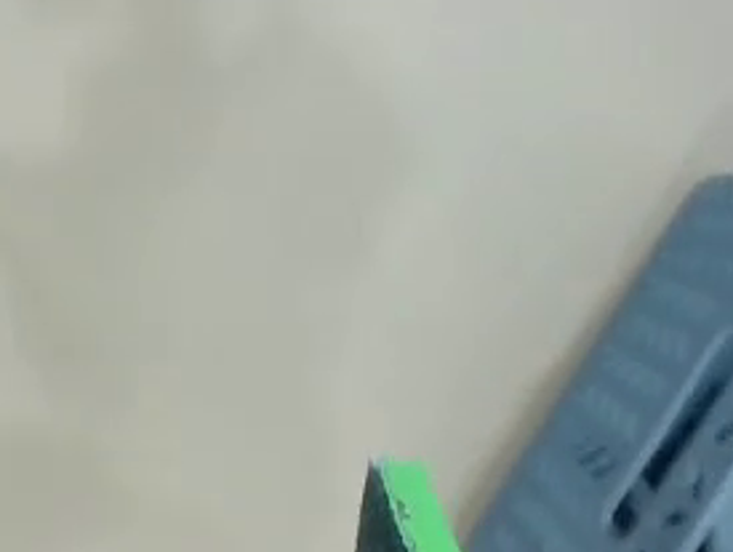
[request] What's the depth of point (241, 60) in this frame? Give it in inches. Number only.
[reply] 13.0
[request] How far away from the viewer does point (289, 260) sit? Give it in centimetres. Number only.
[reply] 34.7
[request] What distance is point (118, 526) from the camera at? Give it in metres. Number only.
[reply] 0.354
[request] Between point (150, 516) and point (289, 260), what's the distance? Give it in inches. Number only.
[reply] 4.4
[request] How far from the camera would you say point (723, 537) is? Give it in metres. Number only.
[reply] 0.420
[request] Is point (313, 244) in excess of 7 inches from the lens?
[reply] Yes.
